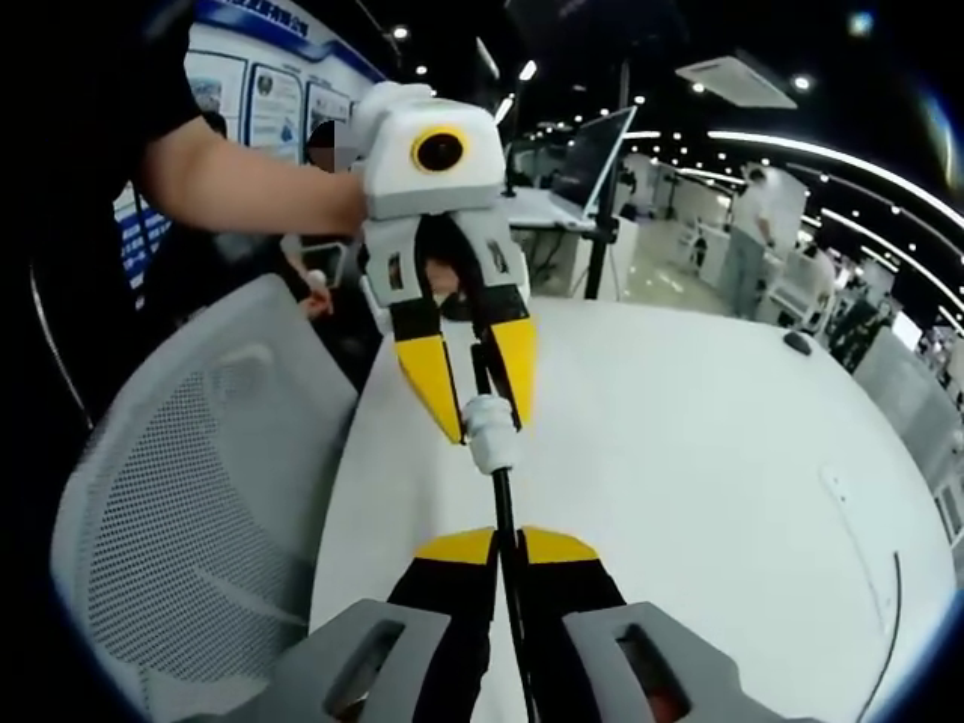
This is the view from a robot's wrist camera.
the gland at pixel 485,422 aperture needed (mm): 22
